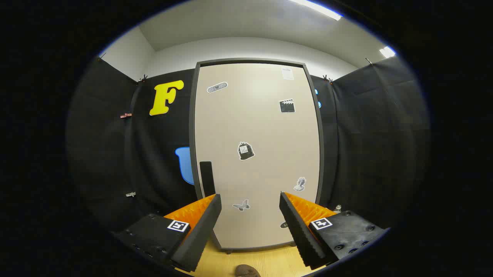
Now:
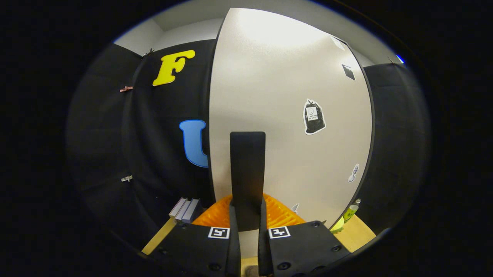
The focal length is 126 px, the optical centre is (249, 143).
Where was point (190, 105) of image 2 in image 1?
[183, 135]
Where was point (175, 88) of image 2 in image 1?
[169, 118]
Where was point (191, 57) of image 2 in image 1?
[180, 88]
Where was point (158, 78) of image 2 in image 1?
[154, 108]
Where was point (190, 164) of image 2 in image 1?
[187, 184]
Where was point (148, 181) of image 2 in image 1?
[150, 197]
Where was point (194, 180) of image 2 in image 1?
[190, 197]
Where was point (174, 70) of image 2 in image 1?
[167, 101]
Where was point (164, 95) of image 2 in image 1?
[160, 124]
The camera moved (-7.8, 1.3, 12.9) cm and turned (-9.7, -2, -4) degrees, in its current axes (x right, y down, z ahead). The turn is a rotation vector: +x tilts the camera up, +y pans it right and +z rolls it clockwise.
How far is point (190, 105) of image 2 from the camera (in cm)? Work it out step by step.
Match in image 1: (183, 135)
Lens distortion: too large to triangulate
Depth by eye: about 58.2 cm
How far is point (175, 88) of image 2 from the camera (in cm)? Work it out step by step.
Match in image 1: (169, 118)
Lens distortion: too large to triangulate
Depth by eye: about 54.9 cm
